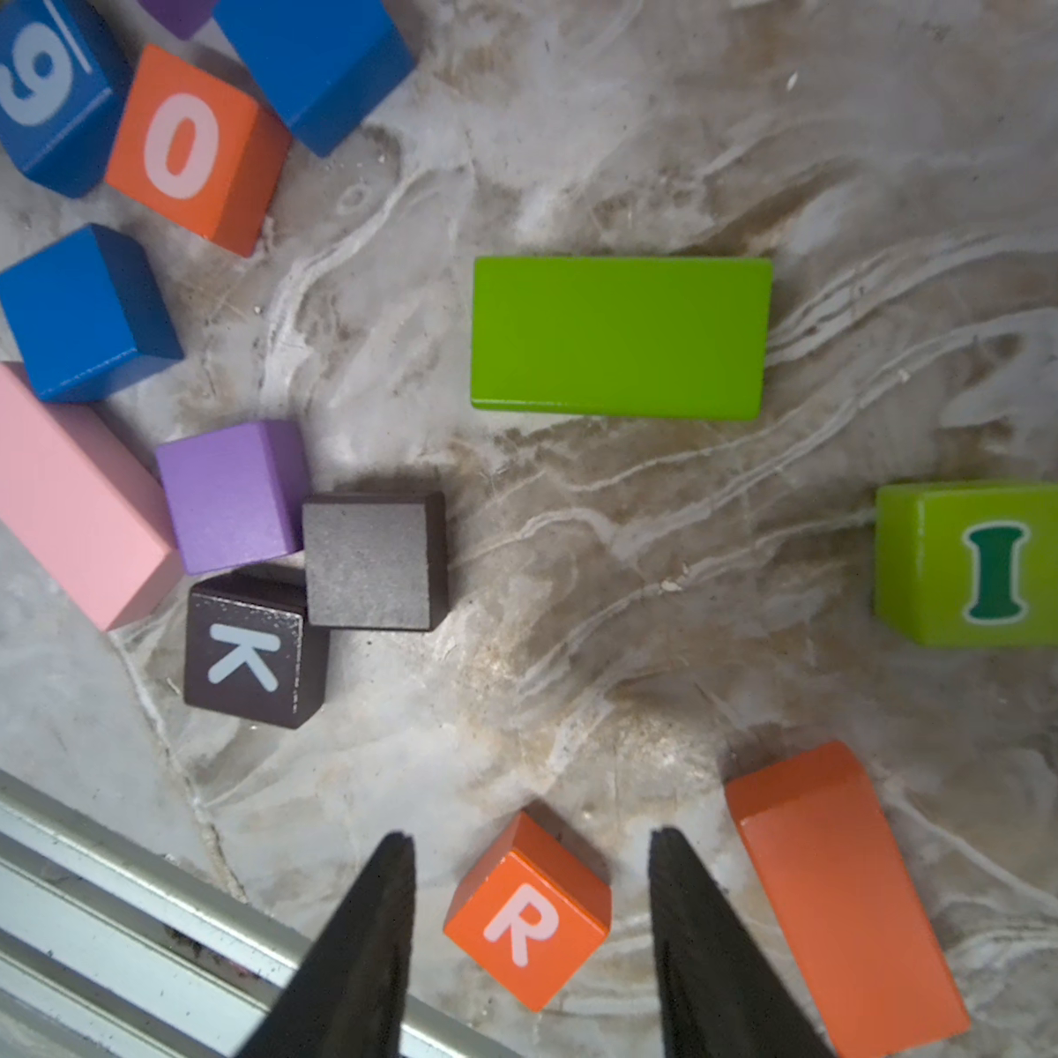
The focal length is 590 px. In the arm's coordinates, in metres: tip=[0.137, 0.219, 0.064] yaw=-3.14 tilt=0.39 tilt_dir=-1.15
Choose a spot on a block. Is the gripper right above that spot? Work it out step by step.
Block: at (601, 336)
Going straight down, the gripper lands at: (573, 722)
Offset right in the picture: about 0.006 m
Offset up in the picture: about 0.084 m
Picture right, in the arm's axes = (cos(yaw), sin(yaw)) = (cos(-3.14), sin(-3.14)) = (-1.000, -0.002)
Picture up, in the arm's axes = (-sin(yaw), cos(yaw)) = (0.002, -1.000)
Move = offset right * picture right + offset up * picture up = 0.006 * (-1.000, -0.002) + 0.084 * (0.002, -1.000) = (-0.006, -0.084) m
Goal = tip + move = (0.137, 0.219) + (-0.006, -0.084) = (0.131, 0.135) m
Length of the move = sqrt((-0.006)^2 + (-0.084)^2) = 0.084 m
Lined up (within 0.02 m)? 0.084 >= 0.02, so no
